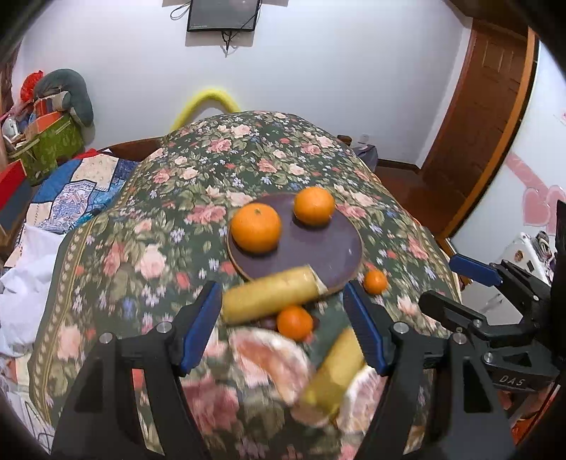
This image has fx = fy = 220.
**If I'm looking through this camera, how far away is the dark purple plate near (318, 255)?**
30.7 centimeters

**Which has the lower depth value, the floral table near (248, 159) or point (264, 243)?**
Point (264, 243)

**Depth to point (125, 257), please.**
22.9 centimeters

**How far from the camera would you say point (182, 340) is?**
6.4 centimeters

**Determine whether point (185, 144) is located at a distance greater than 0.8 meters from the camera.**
No

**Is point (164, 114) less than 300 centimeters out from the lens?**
Yes

